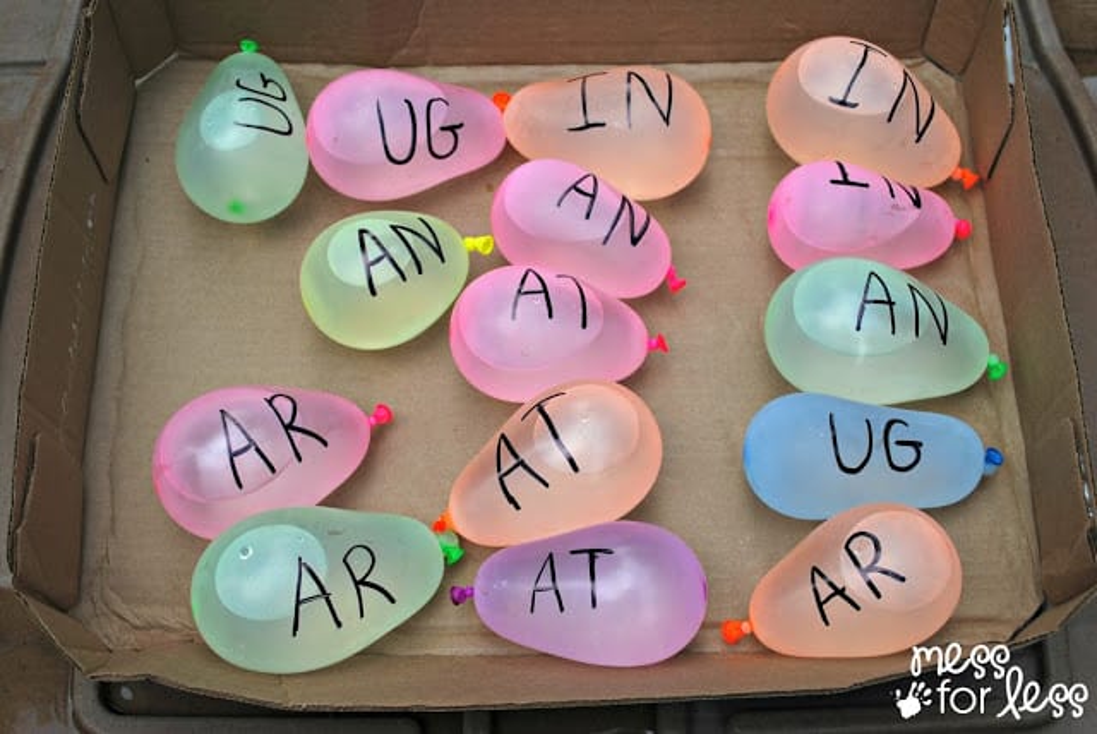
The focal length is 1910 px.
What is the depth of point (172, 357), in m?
0.821
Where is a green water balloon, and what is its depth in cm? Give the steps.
Pixel: (311, 585)
Edge pixels: (194, 613), (448, 554)
Apparent size = √((448 - 194)² + (613 - 554)²) = 261 px
Physical size ≈ 10.2 cm
Depth = focal length × physical size / apparent size = 1910 × 10.2 / 261 = 74.6 cm
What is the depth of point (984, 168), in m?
0.850
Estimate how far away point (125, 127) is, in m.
0.862
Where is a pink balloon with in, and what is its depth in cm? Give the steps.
Pixel: (857, 218)
Edge pixels: (768, 210), (971, 230)
Apparent size = √((971 - 768)² + (230 - 210)²) = 204 px
Physical size ≈ 8.7 cm
Depth = focal length × physical size / apparent size = 1910 × 8.7 / 204 = 81.5 cm
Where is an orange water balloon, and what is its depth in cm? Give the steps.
Pixel: (857, 587)
Edge pixels: (724, 633), (955, 553)
Apparent size = √((955 - 724)² + (633 - 553)²) = 244 px
Physical size ≈ 9.6 cm
Depth = focal length × physical size / apparent size = 1910 × 9.6 / 244 = 75.1 cm
